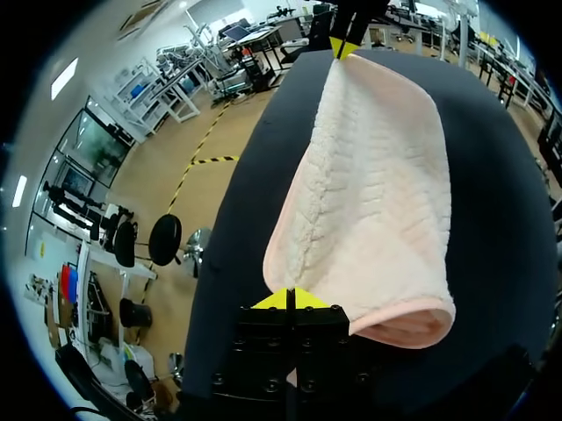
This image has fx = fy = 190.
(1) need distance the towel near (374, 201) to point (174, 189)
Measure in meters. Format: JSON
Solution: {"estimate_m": 1.873}
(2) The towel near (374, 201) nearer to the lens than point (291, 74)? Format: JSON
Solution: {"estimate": true}
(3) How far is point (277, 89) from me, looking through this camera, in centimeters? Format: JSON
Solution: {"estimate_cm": 37.2}
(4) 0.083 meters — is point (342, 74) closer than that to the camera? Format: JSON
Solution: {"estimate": false}
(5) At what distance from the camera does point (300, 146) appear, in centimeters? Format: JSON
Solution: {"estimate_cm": 26.6}
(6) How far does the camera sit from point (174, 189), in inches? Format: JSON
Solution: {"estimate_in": 61.7}
